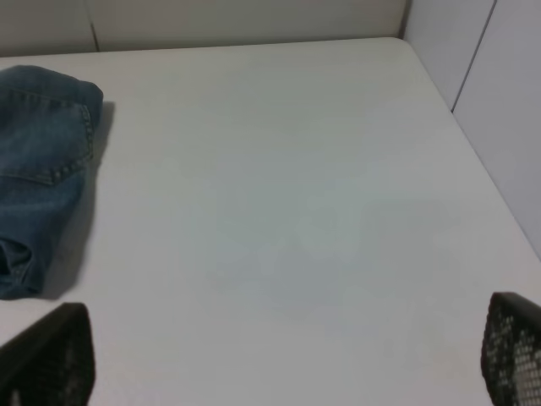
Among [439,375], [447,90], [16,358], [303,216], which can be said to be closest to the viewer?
[16,358]

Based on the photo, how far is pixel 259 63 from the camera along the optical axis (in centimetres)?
64.9

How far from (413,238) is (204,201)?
198 mm

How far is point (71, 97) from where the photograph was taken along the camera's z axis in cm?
55.5

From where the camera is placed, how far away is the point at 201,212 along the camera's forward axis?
48.1 centimetres

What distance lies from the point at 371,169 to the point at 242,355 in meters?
0.241

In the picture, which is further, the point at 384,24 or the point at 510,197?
the point at 384,24

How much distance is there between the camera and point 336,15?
0.672 meters

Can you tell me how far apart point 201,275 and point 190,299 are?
0.081 feet

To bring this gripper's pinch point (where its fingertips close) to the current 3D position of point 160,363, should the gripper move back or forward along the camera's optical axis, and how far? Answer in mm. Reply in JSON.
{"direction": "forward", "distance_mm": 263}

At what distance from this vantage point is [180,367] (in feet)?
1.252

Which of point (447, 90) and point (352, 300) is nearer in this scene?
point (352, 300)

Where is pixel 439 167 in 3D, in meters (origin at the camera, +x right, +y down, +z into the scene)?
(0.174, -0.039, 0.540)

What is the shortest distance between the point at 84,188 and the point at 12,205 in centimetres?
6.0

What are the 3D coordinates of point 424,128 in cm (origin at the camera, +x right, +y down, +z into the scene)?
(17.1, -8.4, 58.0)

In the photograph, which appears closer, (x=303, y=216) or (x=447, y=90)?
(x=303, y=216)

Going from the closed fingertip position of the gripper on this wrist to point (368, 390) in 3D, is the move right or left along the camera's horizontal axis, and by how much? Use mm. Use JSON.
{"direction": "right", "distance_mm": 68}

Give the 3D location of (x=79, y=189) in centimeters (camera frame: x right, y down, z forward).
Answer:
(-17.1, -1.3, 46.0)

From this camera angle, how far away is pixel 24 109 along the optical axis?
0.526m

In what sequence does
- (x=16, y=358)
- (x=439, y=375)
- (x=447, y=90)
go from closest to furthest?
(x=16, y=358)
(x=439, y=375)
(x=447, y=90)

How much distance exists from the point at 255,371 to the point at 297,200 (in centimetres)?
17.7

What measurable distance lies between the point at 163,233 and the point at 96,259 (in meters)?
0.060

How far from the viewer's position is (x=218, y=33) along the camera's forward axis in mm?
665

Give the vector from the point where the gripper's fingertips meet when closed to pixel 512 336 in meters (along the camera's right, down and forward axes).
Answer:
(0.048, -0.002, -0.011)

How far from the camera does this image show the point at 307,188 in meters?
0.510

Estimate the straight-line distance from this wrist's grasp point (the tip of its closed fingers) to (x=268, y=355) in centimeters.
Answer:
28.4

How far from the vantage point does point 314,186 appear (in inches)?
20.16
